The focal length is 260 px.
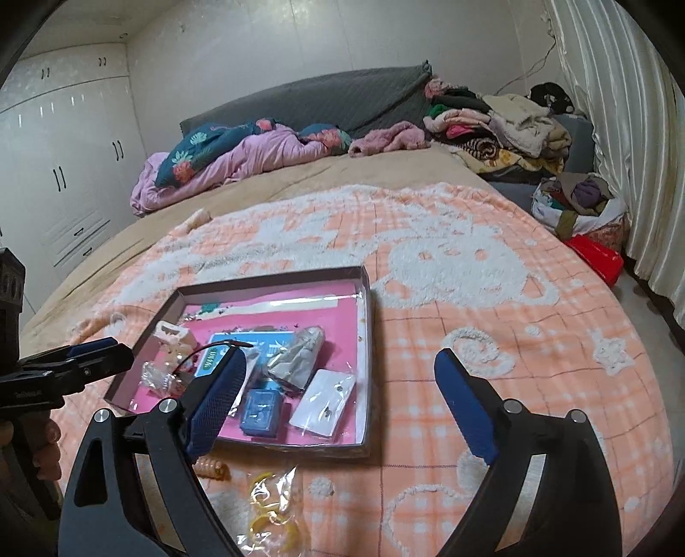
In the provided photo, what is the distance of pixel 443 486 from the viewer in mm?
137

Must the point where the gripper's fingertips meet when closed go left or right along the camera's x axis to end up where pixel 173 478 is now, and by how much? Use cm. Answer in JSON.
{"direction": "left", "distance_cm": 4.2}

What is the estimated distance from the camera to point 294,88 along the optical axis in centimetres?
161.0

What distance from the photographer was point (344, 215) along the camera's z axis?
59.0 centimetres

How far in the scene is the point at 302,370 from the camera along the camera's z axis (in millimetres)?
229

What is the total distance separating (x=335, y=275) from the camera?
0.341 m

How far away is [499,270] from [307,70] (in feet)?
7.126

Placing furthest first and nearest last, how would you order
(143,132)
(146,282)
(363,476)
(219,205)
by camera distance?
(143,132) → (219,205) → (146,282) → (363,476)

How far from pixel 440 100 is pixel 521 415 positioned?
183.8cm

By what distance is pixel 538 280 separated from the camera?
0.283 m

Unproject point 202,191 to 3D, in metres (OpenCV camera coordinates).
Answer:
(-0.829, -0.542, 1.358)

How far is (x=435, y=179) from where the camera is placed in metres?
0.726

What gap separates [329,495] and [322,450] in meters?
0.046

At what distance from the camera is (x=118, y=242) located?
3.224 ft

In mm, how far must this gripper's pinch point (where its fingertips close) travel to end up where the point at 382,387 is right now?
115

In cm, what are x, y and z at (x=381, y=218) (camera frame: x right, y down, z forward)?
(8.7, -13.3, 54.1)

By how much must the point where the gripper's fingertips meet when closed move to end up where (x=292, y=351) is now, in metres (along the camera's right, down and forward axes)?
(-0.045, 0.028, 0.105)

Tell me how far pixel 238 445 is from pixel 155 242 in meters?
0.872

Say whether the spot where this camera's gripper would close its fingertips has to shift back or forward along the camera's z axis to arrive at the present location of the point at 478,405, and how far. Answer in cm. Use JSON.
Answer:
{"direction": "back", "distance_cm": 5.7}

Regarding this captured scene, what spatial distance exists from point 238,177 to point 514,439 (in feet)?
5.240

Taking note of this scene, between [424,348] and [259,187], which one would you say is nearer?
[424,348]

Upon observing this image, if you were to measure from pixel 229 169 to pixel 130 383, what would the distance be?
4.617 feet

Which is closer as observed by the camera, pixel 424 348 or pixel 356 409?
pixel 356 409

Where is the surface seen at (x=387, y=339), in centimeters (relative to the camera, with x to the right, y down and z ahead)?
(4.9, 6.0, 26.7)

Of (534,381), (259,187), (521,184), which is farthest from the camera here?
(521,184)

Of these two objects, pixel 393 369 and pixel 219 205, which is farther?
pixel 219 205

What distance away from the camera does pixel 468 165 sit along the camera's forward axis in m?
1.212
